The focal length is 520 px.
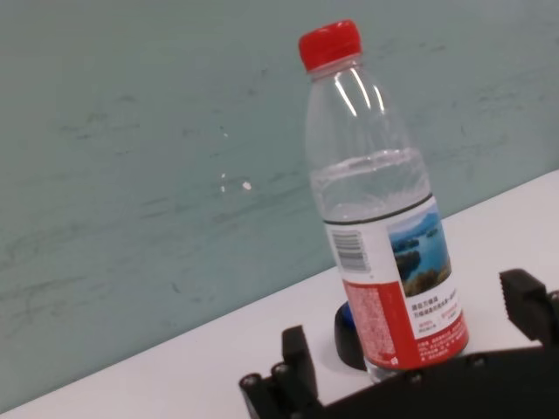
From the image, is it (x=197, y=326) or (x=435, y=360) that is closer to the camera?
(x=435, y=360)

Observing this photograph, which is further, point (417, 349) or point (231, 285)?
point (231, 285)

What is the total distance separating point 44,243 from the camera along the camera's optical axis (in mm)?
493

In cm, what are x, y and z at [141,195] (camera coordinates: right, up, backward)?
(-14.3, 2.3, -52.2)

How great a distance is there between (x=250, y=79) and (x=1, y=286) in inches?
12.29

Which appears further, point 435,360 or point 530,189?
point 530,189

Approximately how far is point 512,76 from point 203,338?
51.4 cm

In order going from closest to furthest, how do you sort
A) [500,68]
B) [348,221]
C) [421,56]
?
[348,221] < [421,56] < [500,68]

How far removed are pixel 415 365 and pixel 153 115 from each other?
355mm

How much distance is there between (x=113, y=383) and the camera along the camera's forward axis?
483 millimetres

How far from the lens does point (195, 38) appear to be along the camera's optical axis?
0.526 meters

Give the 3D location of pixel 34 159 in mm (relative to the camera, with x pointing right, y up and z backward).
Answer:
(-228, 55, -482)

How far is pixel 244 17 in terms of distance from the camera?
1.783 feet

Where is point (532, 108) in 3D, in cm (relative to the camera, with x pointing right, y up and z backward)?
(33.1, 14.8, -71.1)

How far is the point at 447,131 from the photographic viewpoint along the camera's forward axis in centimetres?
66.1

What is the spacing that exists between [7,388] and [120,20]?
0.359m

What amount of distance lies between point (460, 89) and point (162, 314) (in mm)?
450

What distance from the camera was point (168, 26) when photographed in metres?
0.514

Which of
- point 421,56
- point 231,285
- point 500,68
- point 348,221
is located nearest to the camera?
point 348,221

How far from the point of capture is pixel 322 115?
0.934ft

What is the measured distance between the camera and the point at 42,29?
1.549ft

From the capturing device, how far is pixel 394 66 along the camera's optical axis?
2.040 feet

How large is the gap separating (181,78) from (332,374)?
32.1 centimetres
